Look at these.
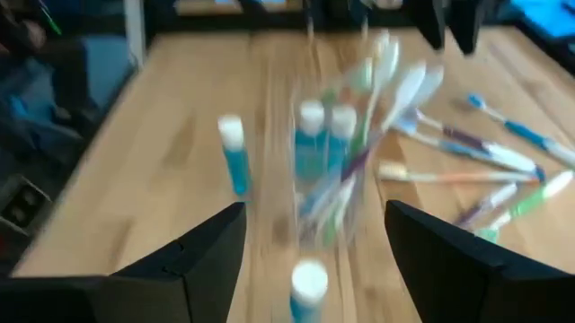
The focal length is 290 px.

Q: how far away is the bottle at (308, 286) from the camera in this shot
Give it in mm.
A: 172
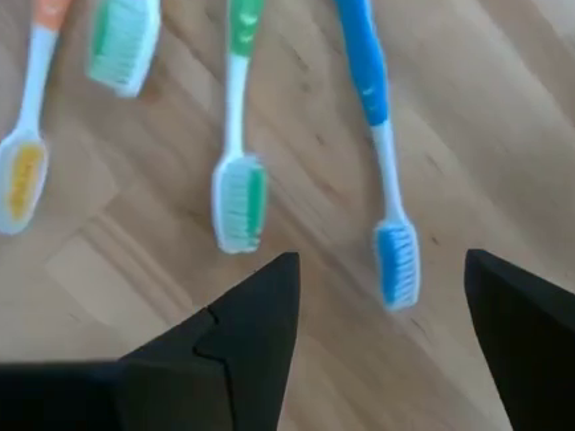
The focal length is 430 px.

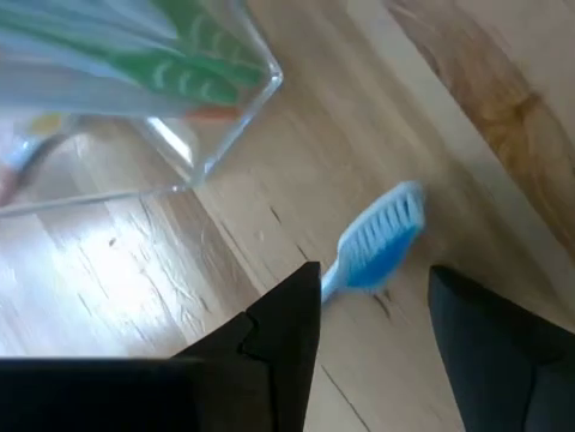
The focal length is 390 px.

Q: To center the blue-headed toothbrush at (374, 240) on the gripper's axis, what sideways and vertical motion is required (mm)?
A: left by 1; up by 14
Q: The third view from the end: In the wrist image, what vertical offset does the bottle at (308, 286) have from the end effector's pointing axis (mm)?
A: down by 74
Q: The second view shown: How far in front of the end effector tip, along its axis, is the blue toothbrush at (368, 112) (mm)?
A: 49
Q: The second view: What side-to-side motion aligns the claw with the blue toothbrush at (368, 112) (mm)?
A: left by 4
